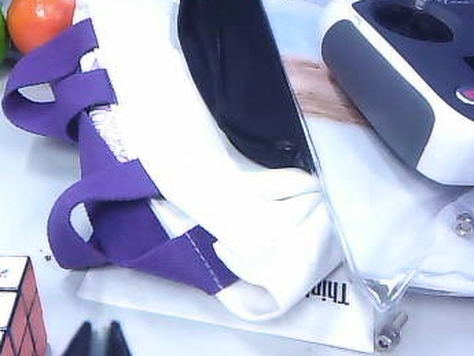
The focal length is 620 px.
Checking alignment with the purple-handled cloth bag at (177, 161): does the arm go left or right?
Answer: right
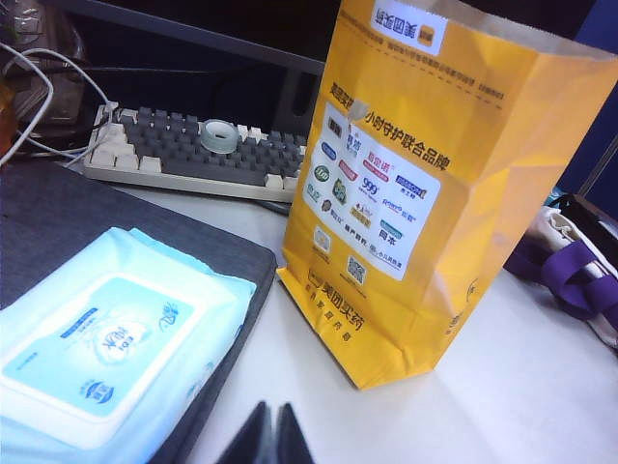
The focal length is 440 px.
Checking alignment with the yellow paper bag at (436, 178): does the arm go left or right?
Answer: right
